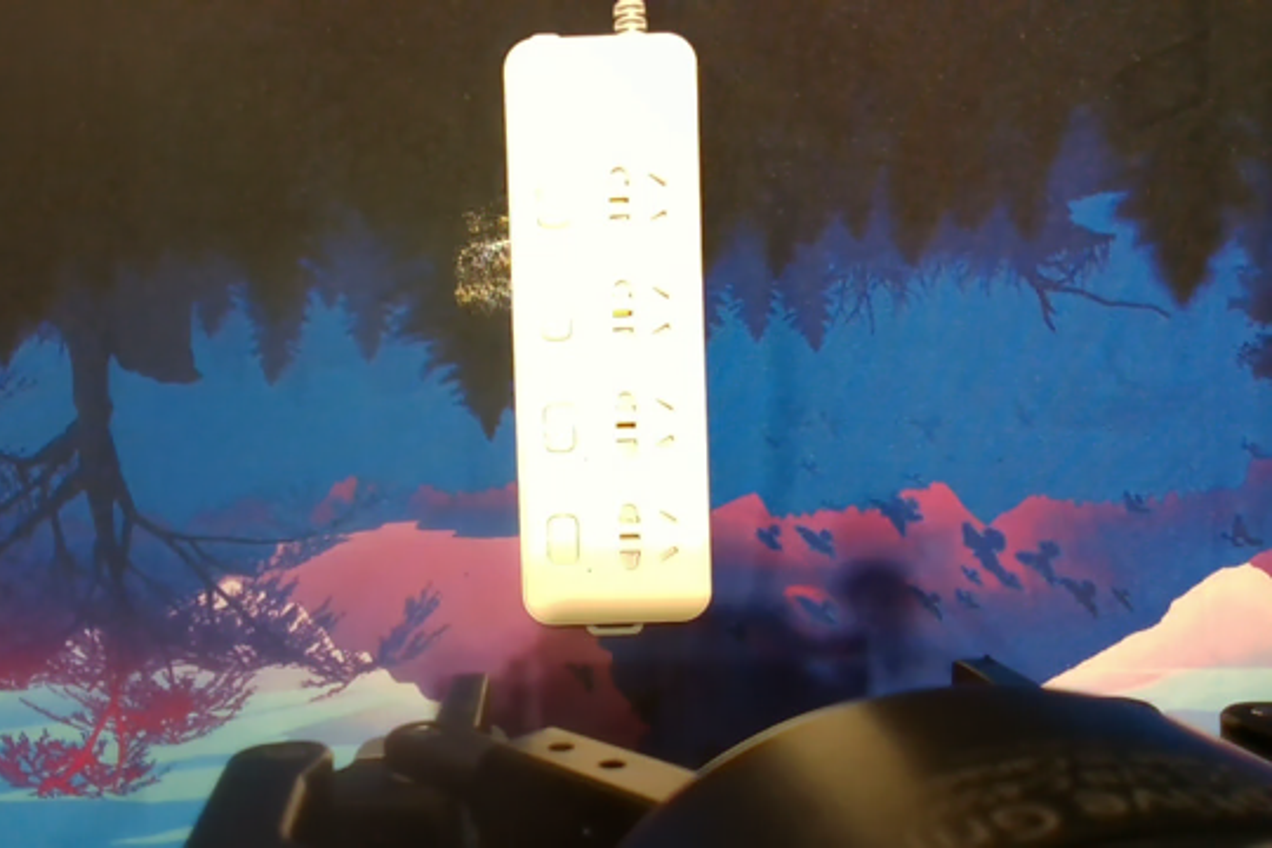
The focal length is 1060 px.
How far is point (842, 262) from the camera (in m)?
0.424
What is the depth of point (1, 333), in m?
0.427
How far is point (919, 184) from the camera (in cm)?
42.4
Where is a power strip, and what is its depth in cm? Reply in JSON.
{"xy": [604, 149], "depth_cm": 39.8}
